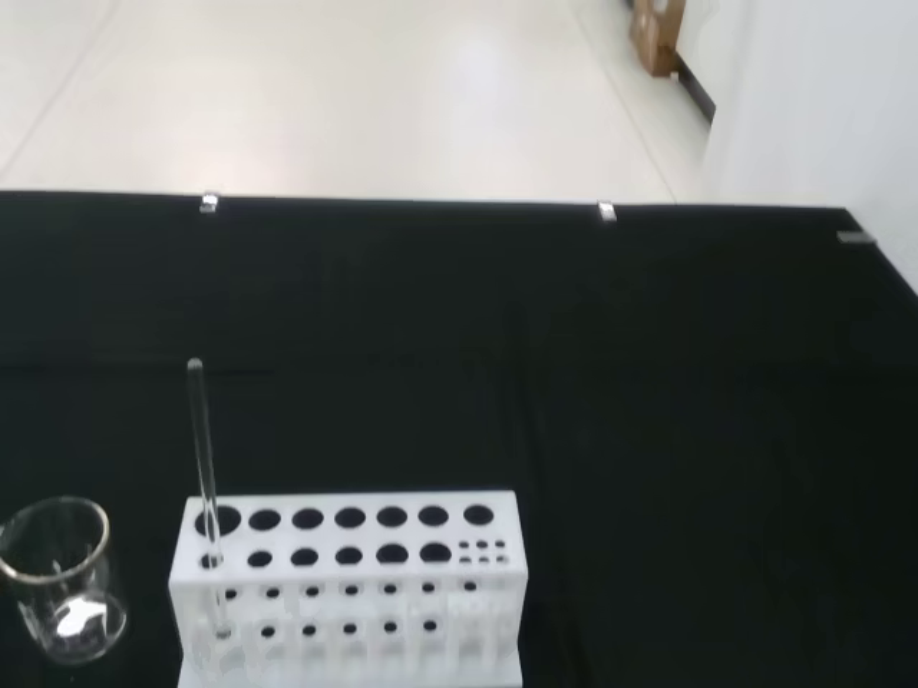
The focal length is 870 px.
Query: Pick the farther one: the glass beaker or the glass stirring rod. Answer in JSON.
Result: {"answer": "glass beaker"}
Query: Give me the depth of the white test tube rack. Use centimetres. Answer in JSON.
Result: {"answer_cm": 61.5}
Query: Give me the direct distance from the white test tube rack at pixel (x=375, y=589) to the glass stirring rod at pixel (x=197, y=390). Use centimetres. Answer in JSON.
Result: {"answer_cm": 21.1}
